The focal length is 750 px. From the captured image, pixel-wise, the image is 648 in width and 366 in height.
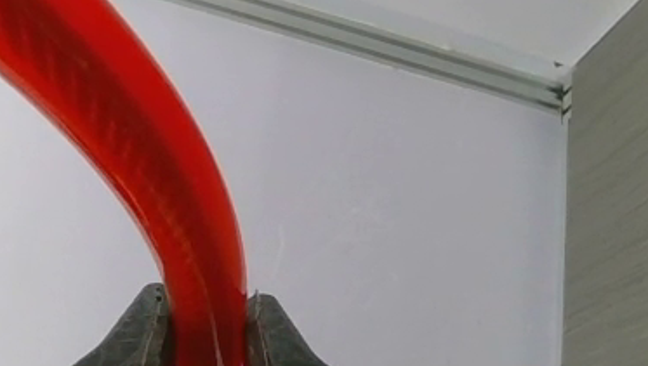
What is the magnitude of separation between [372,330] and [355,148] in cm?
22.7

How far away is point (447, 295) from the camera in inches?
34.42

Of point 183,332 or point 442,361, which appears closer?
point 183,332

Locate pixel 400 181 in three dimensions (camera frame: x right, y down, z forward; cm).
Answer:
(8.8, -0.1, 92.5)

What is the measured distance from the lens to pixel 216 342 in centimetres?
11.7

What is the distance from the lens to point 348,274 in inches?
33.52

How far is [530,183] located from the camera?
97.7cm

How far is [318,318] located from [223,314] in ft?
2.353

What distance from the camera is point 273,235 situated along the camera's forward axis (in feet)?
2.780

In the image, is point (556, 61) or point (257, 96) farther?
point (556, 61)

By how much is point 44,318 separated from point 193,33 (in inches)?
15.87

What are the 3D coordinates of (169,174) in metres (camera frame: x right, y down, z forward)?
(-0.019, -0.001, 0.092)

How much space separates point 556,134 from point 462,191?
170mm

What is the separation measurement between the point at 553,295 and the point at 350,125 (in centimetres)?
31.1

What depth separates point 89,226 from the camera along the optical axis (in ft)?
2.584

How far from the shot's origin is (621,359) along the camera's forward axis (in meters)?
0.694

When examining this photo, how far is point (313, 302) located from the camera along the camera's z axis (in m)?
0.824

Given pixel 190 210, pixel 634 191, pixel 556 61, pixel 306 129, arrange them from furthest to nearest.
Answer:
pixel 556 61
pixel 306 129
pixel 634 191
pixel 190 210

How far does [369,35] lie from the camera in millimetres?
983

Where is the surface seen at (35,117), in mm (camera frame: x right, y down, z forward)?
(-329, -76, 827)

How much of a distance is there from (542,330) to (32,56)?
878 mm

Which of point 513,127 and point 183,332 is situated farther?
point 513,127

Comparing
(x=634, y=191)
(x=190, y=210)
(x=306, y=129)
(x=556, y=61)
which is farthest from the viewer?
(x=556, y=61)
